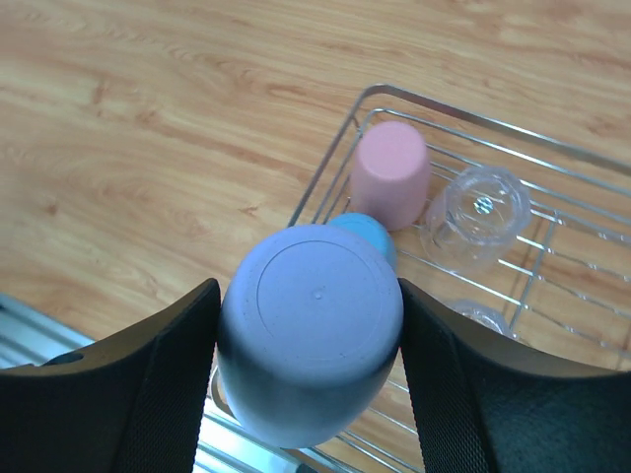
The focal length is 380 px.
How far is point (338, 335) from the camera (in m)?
0.113
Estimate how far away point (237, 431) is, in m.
0.390
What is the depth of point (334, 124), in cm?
45.7
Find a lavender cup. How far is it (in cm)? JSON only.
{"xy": [311, 330], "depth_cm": 11.4}
